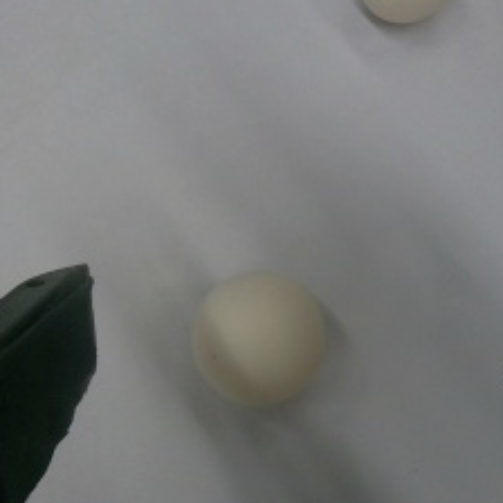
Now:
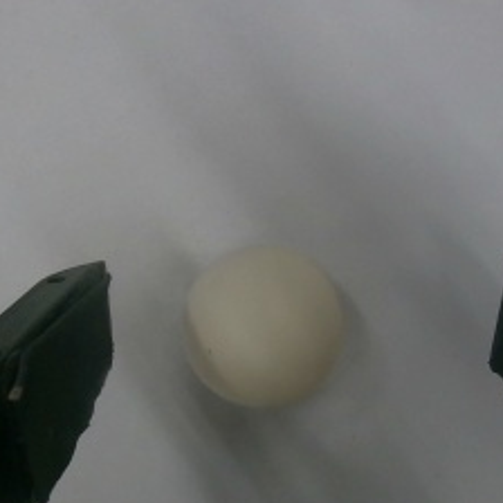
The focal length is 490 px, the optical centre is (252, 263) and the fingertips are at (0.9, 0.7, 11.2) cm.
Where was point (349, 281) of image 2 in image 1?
[333, 301]
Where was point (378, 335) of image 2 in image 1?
[362, 348]
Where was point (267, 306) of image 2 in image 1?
[260, 317]
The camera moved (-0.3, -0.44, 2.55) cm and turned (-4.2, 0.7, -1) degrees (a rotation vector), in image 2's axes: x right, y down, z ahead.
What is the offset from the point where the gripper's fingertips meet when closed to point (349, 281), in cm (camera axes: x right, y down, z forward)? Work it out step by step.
In image 1: (333, 301)
Lens distortion: small
Corrected for the turn = (333, 301) rotated by (4.2, -0.7, 1) degrees = (326, 266)
Shift in x = 326 - 349 = -23 px
Pixels from centre = 326 - 252 = 74 px
Depth = (focal length × move right - pixels from centre × move ahead) / shift = (490 × (-0.3) - 74 × 2.55) / (-23) = (-147 - 188.7) / (-23) = -335.7 / (-23) = 14.6 cm
Right of the camera = (x - centre x) × depth / focal length = (349 - 252) × 14.6 / 490 = 2.9 cm
Down from the camera = (y - centre y) × depth / focal length = (281 - 263) × 14.6 / 490 = 0.5 cm
Offset = (right, down, depth) - fingertips = (2.9, 0.5, 14.6) - (0.9, 0.7, 11.2) = (2.0, -0.2, 3.4) cm
Between the fingers? no
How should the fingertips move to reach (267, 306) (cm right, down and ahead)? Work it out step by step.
In image 1: (260, 317)
Lens distortion: small
Corrected for the turn = (260, 317) rotated by (4.2, -0.7, 1) degrees = (253, 281)
Shift in y = 281 - 306 = -25 px
Pixels from centre = 281 - 263 = 18 px
Depth = (focal length × move down - pixels from centre × move ahead) / shift = (490 × (-0.44) - 18 × 2.55) / (-25) = (-215.6 - 45.9) / (-25) = -261.5 / (-25) = 10.5 cm
Right of the camera = (x - centre x) × depth / focal length = (267 - 252) × 10.5 / 490 = 0.3 cm
Down from the camera = (y - centre y) × depth / focal length = (306 - 263) × 10.5 / 490 = 0.9 cm
Offset = (right, down, depth) - fingertips = (0.3, 0.9, 10.5) - (0.9, 0.7, 11.2) = (-0.6, 0.2, -0.7) cm
Between the fingers? yes
